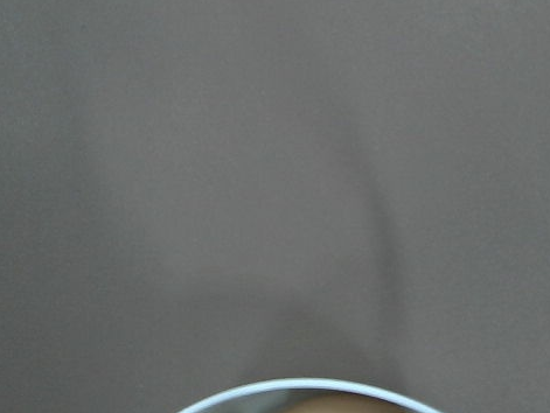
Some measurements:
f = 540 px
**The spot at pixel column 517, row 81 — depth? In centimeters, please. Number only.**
16.6

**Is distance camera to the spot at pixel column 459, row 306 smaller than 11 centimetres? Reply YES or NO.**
NO

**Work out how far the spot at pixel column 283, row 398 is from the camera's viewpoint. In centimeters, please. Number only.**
15.6

